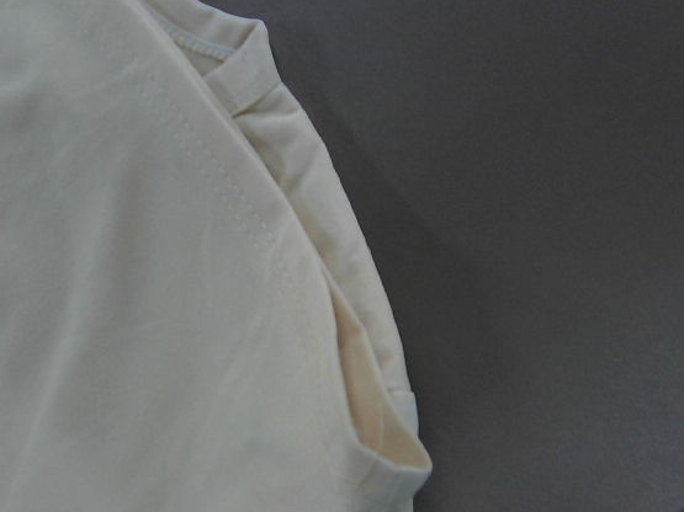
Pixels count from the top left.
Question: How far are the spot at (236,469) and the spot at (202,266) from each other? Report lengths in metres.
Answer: About 0.07 metres.

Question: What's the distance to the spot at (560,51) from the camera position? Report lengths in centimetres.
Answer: About 20 centimetres.

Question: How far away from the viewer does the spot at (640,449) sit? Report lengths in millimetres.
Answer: About 204 millimetres.

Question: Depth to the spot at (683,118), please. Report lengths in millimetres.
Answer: About 200 millimetres.

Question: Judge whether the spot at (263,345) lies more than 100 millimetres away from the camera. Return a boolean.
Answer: True

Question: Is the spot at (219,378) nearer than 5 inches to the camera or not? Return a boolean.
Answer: False

